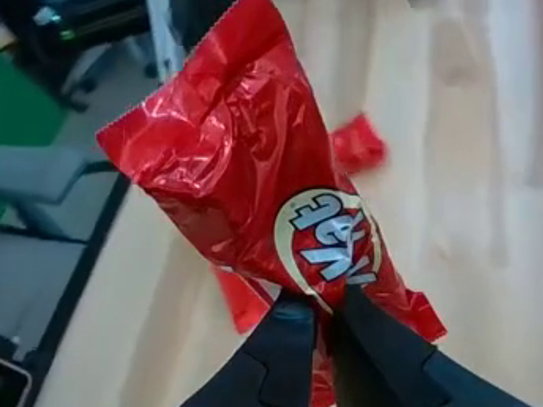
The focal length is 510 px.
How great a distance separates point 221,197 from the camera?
10.0 cm

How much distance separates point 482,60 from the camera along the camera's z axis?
1.132 feet

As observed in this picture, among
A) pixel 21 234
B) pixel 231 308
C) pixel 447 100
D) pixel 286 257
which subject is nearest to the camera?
pixel 286 257

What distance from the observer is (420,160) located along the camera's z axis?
311 mm

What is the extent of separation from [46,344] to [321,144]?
0.300m

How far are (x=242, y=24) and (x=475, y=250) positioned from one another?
19.8cm

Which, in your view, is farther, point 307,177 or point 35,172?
point 35,172

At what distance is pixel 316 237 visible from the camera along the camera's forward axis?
0.103 metres

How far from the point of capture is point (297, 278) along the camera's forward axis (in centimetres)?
10.0

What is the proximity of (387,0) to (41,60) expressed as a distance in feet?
1.478

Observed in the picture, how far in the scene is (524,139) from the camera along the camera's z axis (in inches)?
11.37

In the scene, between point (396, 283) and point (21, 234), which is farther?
point (21, 234)

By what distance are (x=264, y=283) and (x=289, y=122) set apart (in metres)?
0.033

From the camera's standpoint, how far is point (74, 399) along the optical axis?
0.989 ft

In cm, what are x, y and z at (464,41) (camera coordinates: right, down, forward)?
(13.7, -11.4, 36.5)

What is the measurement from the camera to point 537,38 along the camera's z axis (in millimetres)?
336

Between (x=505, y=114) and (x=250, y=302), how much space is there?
18.8cm

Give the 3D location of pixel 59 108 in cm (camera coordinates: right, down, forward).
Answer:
(-108.5, -48.6, 267.2)

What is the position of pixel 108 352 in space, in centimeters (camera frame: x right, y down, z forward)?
(-10.1, 9.2, 31.5)

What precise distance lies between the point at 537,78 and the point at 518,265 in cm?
13.6

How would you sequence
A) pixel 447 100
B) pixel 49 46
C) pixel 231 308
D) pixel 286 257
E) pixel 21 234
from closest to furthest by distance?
pixel 286 257 < pixel 231 308 < pixel 447 100 < pixel 49 46 < pixel 21 234

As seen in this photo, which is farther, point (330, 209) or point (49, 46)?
point (49, 46)

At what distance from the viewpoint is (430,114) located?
33.3 centimetres
